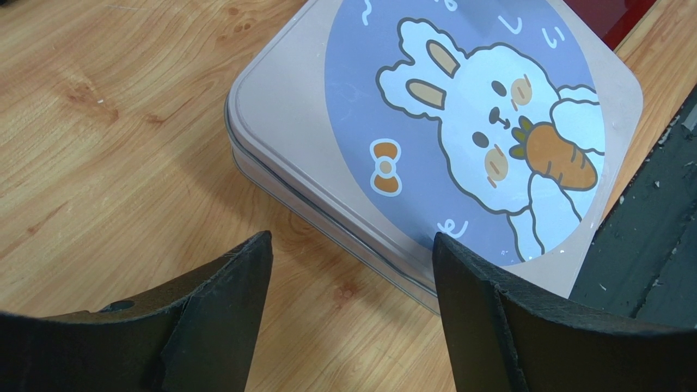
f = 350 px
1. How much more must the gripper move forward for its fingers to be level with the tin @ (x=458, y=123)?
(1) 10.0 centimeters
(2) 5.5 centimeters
(2)
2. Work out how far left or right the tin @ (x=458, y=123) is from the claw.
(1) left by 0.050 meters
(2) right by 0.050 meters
(2)
